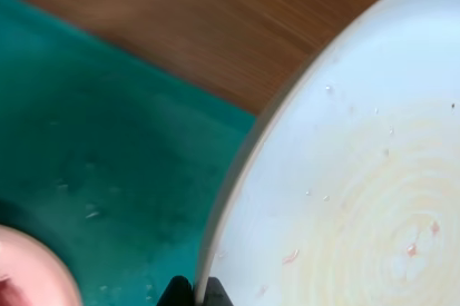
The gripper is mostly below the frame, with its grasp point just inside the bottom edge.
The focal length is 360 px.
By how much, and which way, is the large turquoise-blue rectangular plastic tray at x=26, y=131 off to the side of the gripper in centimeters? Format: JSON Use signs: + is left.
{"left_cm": 13.1}
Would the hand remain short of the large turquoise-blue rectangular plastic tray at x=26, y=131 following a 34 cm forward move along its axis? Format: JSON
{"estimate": false}
